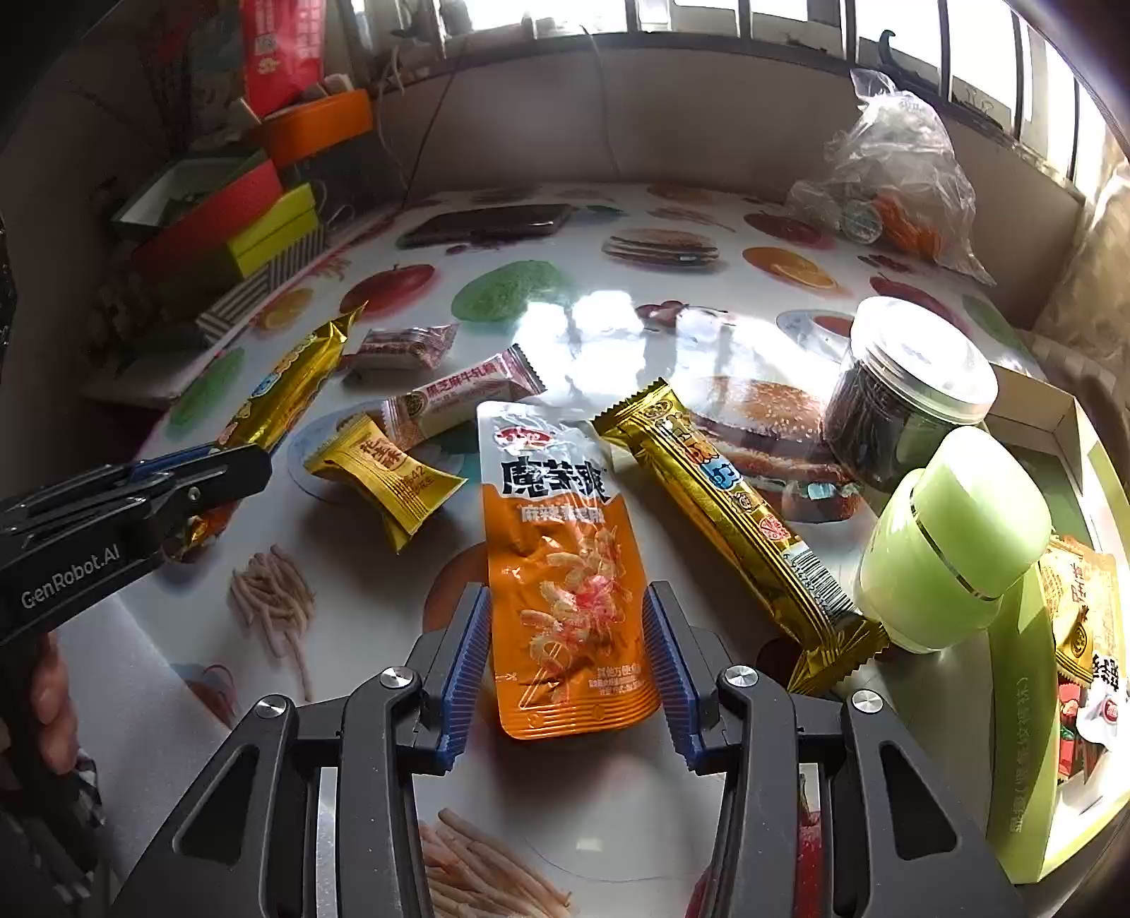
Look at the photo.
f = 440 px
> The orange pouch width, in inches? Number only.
1.9
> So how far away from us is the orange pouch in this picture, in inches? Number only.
5.0
